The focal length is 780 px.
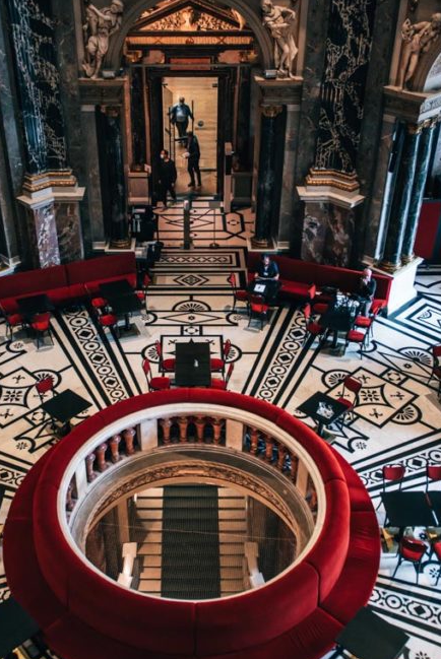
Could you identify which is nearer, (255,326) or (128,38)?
(255,326)

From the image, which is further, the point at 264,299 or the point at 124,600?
the point at 264,299

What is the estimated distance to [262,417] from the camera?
37.8 ft

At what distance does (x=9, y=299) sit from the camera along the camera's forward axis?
15.0 m

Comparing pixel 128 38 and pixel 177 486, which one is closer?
pixel 177 486

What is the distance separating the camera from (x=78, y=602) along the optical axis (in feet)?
29.5

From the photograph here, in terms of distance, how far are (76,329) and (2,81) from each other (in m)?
4.74

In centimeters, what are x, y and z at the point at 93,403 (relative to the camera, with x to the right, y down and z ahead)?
(-208, 122, 1279)

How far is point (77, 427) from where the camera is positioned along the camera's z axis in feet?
37.1

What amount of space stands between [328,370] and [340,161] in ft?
14.1

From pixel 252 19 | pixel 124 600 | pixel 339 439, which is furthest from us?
pixel 252 19

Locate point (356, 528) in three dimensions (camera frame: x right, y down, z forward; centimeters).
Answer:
(178, 262, 1039)

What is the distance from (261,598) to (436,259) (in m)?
11.3

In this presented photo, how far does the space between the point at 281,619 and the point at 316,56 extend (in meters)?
10.3

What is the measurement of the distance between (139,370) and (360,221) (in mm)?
5512

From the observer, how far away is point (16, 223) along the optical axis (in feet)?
51.1

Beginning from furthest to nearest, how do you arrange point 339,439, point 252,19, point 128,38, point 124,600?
point 128,38 → point 252,19 → point 339,439 → point 124,600

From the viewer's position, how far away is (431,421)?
1275 centimetres

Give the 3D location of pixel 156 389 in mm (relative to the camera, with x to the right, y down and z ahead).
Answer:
(-1036, 976, 12711)

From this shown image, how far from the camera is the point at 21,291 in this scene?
15208 mm

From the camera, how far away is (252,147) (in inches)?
790

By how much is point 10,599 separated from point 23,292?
7517 mm

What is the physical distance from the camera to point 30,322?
1448 centimetres
